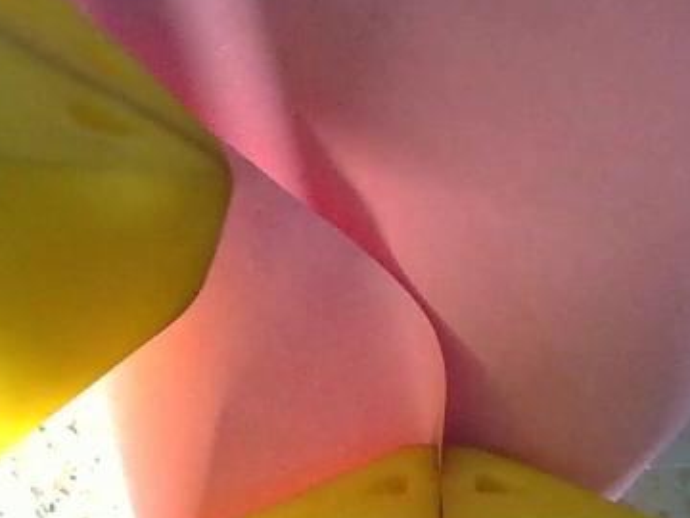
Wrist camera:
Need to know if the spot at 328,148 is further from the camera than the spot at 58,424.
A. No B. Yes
A
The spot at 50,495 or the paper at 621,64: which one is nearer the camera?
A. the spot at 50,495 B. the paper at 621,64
B
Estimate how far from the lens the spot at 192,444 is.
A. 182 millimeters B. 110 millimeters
B
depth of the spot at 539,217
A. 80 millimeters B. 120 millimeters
A
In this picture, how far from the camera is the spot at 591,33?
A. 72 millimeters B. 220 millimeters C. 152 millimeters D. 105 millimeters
A
